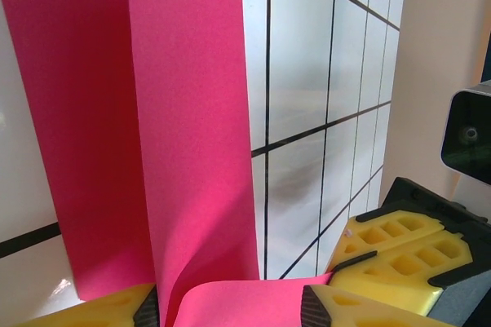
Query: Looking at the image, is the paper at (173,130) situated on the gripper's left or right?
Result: left
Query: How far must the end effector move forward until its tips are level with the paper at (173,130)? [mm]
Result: 42 millimeters
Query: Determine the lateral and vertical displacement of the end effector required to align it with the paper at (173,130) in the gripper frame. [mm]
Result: 21 millimeters left; 37 millimeters up
